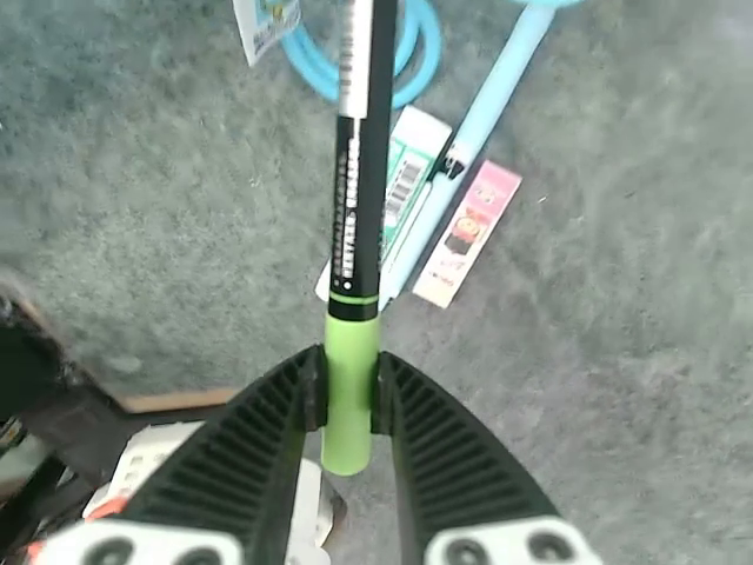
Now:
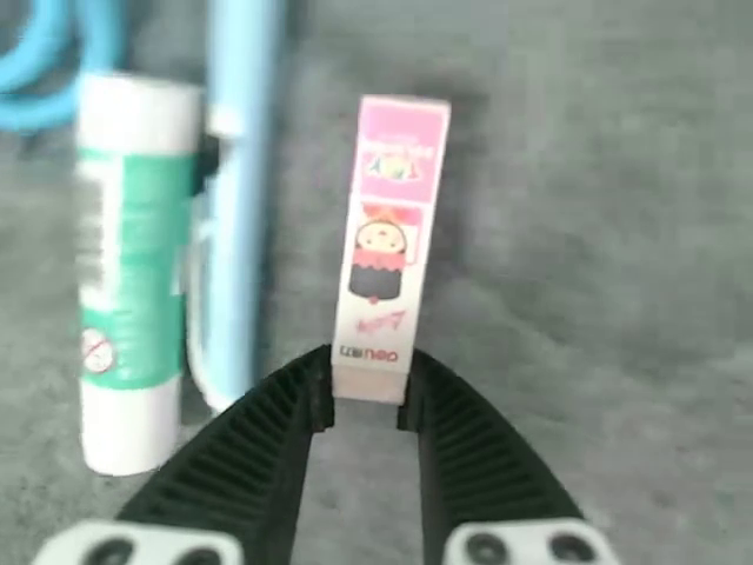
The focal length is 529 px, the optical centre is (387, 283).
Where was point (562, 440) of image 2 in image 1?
[530, 371]
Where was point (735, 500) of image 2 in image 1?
[601, 438]
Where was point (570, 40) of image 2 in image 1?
[621, 171]
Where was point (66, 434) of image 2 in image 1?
[266, 265]
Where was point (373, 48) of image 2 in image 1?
[533, 135]
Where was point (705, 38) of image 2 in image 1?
[679, 196]
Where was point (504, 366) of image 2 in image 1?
[519, 318]
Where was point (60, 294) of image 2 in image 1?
[311, 187]
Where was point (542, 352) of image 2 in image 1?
[541, 318]
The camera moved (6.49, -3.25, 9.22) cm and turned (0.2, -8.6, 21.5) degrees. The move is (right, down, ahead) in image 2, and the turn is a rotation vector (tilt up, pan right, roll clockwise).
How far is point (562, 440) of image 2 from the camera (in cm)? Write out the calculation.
Match in image 1: (530, 371)
Lens distortion: small
Without the rotation = (530, 371) rotated by (-0.2, 8.6, -21.5) degrees = (642, 301)
Shift in y = 301 - 440 = -139 px
Pixels from centre = 301 - 283 = 18 px
Depth = (focal length × move down - pixels from centre × move ahead) / shift = (529 × (-3.25) - 18 × 9.22) / (-139) = (-1719.25 - 165.96) / (-139) = -1885.21 / (-139) = 13.6 cm
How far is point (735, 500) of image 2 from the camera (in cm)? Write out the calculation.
Match in image 1: (601, 438)
Lens distortion: small
Without the rotation = (601, 438) rotated by (-0.2, 8.6, -21.5) degrees = (746, 341)
Shift in y = 341 - 500 = -159 px
Pixels from centre = 341 - 283 = 58 px
Depth = (focal length × move down - pixels from centre × move ahead) / shift = (529 × (-3.25) - 58 × 9.22) / (-159) = (-1719.25 - 534.76) / (-159) = -2254.01 / (-159) = 14.2 cm
